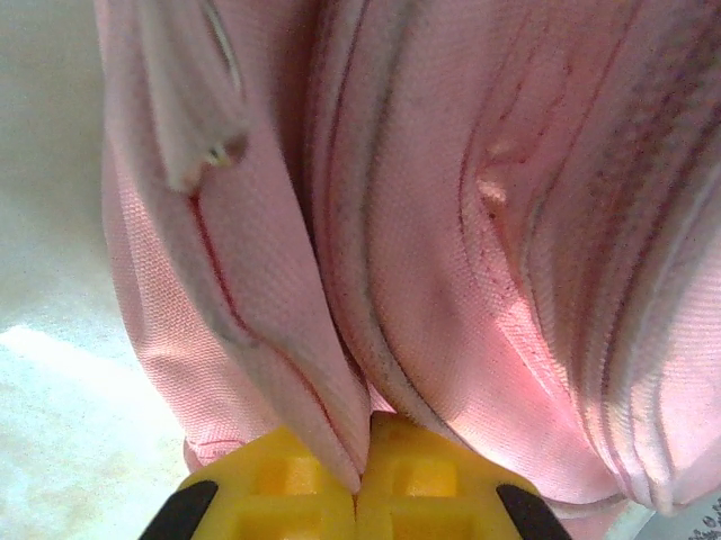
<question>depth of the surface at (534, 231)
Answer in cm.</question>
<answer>I'd estimate 8.8 centimetres.</answer>
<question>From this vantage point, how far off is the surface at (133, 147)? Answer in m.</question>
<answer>Around 0.064 metres.</answer>
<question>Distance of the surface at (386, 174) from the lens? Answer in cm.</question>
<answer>The depth is 7.3 centimetres.</answer>
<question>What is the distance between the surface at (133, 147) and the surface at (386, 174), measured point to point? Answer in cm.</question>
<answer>That's roughly 3.9 centimetres.</answer>
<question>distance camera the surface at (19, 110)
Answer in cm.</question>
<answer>Maybe 8.4 centimetres.</answer>
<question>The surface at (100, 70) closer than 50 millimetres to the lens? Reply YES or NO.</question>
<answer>NO</answer>
